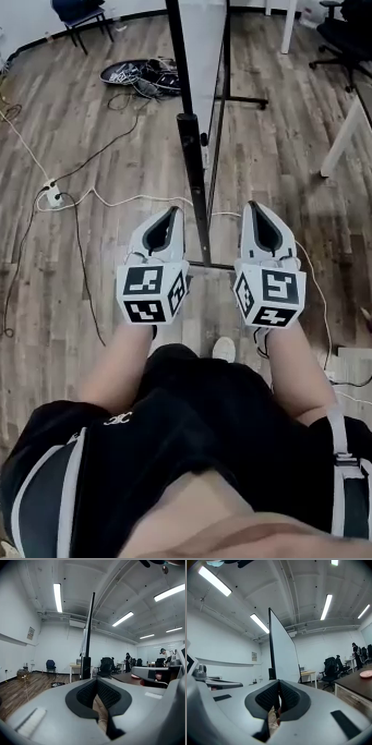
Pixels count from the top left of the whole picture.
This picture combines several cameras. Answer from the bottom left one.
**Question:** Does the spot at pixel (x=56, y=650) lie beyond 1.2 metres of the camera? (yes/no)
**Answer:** yes

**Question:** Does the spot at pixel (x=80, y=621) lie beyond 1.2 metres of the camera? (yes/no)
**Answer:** yes

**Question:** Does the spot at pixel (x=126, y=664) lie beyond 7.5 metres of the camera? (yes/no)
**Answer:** no

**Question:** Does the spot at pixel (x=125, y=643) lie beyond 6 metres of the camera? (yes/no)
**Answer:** no

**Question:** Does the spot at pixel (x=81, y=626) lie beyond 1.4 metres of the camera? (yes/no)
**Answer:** yes

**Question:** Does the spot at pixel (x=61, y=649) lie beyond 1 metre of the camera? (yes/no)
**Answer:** yes

